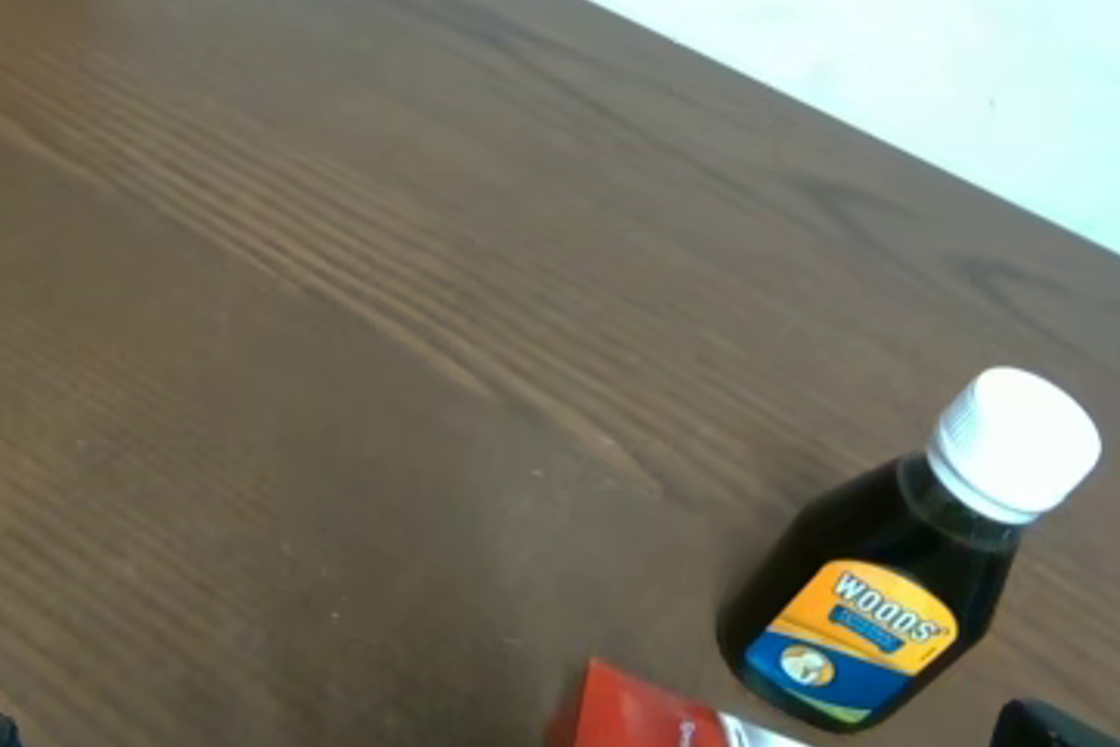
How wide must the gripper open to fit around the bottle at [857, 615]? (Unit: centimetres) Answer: 4.6 centimetres.
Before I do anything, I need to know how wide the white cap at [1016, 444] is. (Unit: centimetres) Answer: 3.1 centimetres.
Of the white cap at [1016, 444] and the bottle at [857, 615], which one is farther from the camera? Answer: The bottle.
